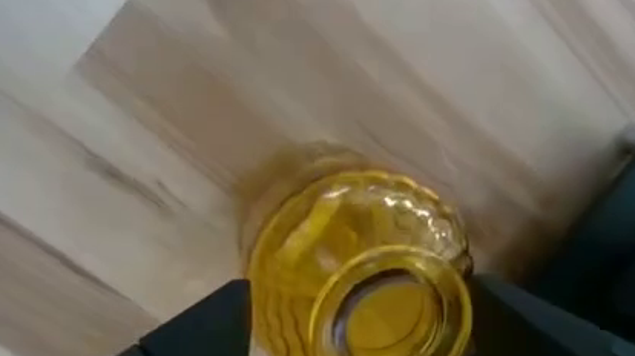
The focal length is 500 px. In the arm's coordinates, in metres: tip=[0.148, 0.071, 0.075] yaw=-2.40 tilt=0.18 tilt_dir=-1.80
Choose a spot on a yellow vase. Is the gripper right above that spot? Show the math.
Yellow vase: at (388, 296)
Spot straight below the gripper: (354, 286)
Gap right in the picture: about 0.009 m
Gap up in the picture: about -0.002 m
Picture right, in the arm's axes = (cos(yaw), sin(yaw)) = (cos(-2.40), sin(-2.40)) = (-0.737, -0.675)
Picture up, in the arm's axes = (-sin(yaw), cos(yaw)) = (0.675, -0.737)
Move = gap right * picture right + gap up * picture up = 0.009 * (-0.737, -0.675) + (-0.002) * (0.675, -0.737) = (-0.008, -0.005) m
Target = tip + move = (0.148, 0.071) + (-0.008, -0.005) = (0.140, 0.066) m
Length of the move = sqrt((-0.008)^2 + (-0.005)^2) = 0.009 m
Lined up (within 0.02 m)? 0.009 < 0.02, so yes
